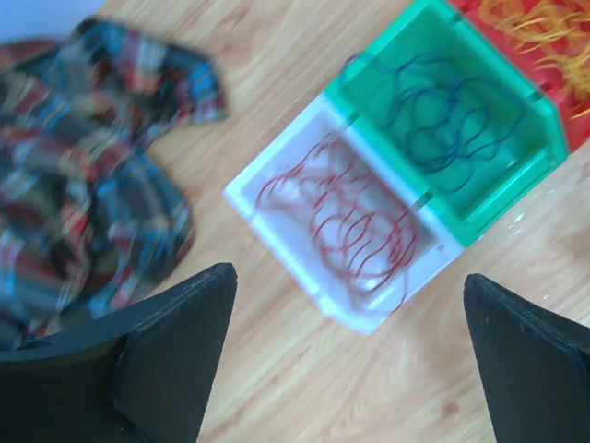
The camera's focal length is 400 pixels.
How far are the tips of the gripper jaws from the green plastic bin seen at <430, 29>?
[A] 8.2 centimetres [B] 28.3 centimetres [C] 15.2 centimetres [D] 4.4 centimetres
[B]
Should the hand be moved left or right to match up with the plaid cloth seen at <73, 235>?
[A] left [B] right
[A]
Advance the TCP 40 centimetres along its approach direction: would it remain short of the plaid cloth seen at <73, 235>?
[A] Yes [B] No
[B]
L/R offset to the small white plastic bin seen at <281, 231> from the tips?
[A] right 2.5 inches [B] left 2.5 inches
[B]
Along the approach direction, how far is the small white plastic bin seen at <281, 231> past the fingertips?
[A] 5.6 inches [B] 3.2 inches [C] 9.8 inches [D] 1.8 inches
[A]
